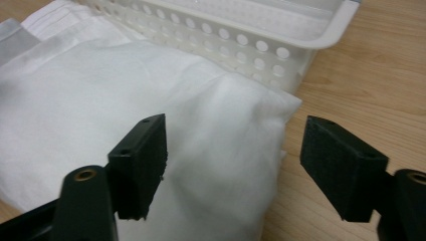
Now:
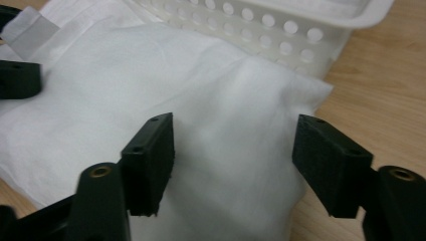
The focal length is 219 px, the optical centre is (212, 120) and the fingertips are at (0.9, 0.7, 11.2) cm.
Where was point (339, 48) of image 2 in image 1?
[304, 65]
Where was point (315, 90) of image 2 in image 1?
[286, 104]
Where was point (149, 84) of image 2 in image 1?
[133, 100]
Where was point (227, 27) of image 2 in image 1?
[207, 44]
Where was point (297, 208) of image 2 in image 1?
[272, 209]
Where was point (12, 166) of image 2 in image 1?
[4, 181]
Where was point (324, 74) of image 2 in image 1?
[295, 87]
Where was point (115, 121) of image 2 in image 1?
[101, 134]
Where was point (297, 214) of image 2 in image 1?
[272, 215]
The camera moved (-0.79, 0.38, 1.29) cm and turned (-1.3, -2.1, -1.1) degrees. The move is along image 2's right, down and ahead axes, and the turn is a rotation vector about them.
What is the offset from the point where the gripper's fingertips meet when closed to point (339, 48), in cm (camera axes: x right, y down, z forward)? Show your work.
In image 1: (304, 65)
Lens distortion: small
With the camera's turn undone = (304, 65) rotated by (1.3, 2.1, 1.1) degrees = (315, 61)
Shift in x = 315 - 339 = -24 px
Pixels from centre = 315 - 212 = 103 px
Depth = (focal length * move right - pixels from centre * move ahead) / shift = (219 * (-0.79) - 103 * 1.29) / (-24) = (-173.01 - 132.87) / (-24) = -305.88 / (-24) = 12.7 cm
Right of the camera = (x - centre x) * depth / focal length = (339 - 212) * 12.7 / 219 = 7.4 cm
Down from the camera = (y - centre y) * depth / focal length = (48 - 120) * 12.7 / 219 = -4.2 cm
From the fingertips = (right, down, depth) - fingertips = (7.4, -4.2, 12.7) - (0.9, 0.7, 11.2) = (6.5, -4.9, 1.5) cm
Would closing now pinch that exact spot? no
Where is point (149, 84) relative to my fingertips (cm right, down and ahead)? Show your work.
In image 1: (133, 100)
Lens distortion: small
With the camera's turn undone = (133, 100) rotated by (1.3, 2.1, 1.1) degrees = (142, 94)
Shift in y = 94 - 84 = 10 px
Pixels from centre = 94 - 120 = -26 px
Depth = (focal length * move down - pixels from centre * move ahead) / shift = (219 * 0.38 - (-26) * 1.29) / 10 = (83.22 - (-33.54)) / 10 = 116.76 / 10 = 11.7 cm
Right of the camera = (x - centre x) * depth / focal length = (149 - 212) * 11.7 / 219 = -3.4 cm
Down from the camera = (y - centre y) * depth / focal length = (84 - 120) * 11.7 / 219 = -1.9 cm
From the fingertips = (right, down, depth) - fingertips = (-3.4, -1.9, 11.7) - (0.9, 0.7, 11.2) = (-4.3, -2.6, 0.5) cm
Would closing now pinch that exact spot? no
